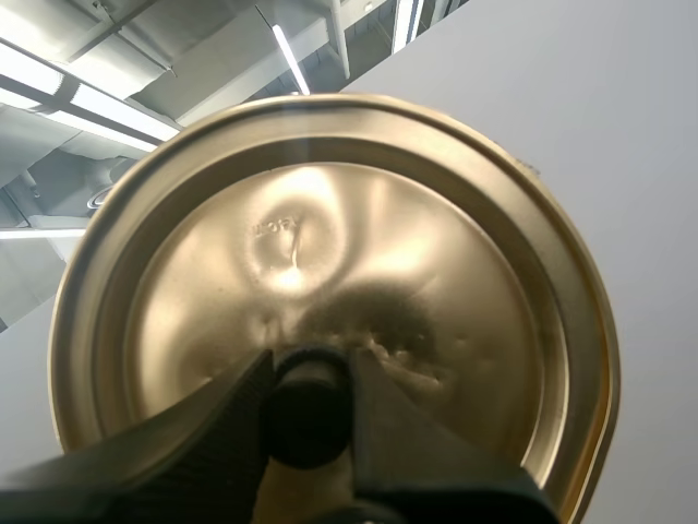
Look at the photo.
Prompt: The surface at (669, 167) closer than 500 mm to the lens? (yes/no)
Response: yes

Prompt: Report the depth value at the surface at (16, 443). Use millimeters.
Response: approximately 322 mm

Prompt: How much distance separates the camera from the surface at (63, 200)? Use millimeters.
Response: approximately 2133 mm

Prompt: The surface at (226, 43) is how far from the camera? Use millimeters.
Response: approximately 1928 mm

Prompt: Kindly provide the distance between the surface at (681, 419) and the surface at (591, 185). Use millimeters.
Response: approximately 217 mm

